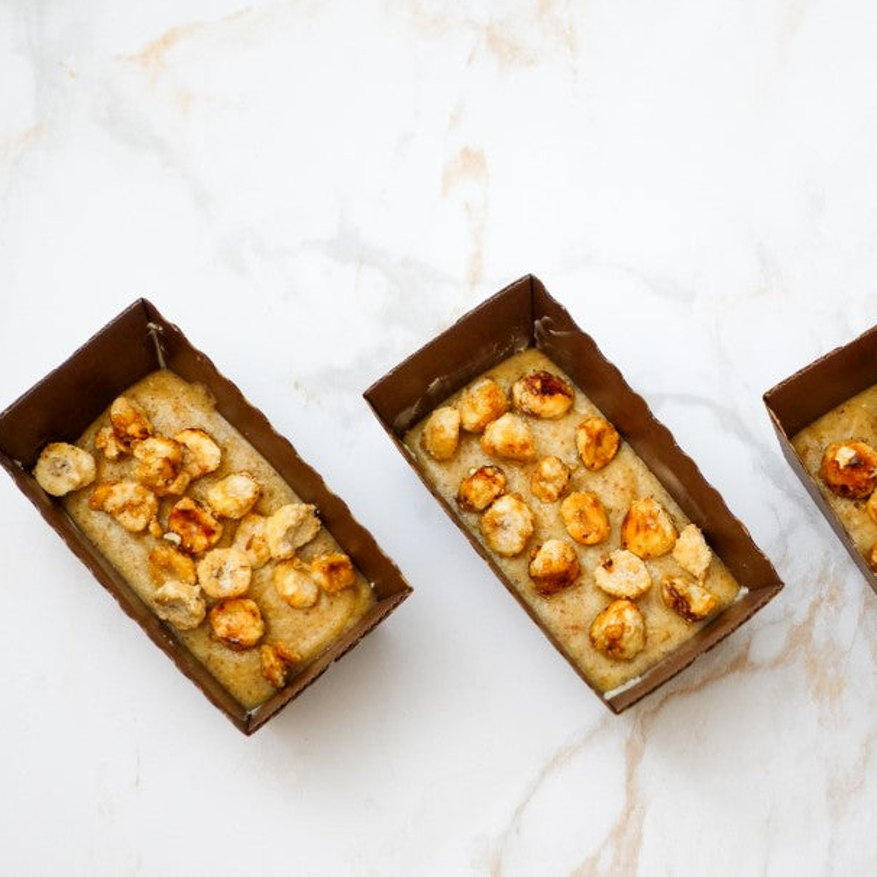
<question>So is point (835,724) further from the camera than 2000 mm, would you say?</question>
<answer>Nope.</answer>
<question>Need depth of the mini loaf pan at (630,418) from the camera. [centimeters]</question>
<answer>70.8</answer>
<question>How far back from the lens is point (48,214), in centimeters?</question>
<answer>76.6</answer>
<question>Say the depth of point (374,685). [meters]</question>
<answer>0.723</answer>
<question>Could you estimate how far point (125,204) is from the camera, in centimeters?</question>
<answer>76.8</answer>
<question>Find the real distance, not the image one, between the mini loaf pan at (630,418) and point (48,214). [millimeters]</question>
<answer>242</answer>
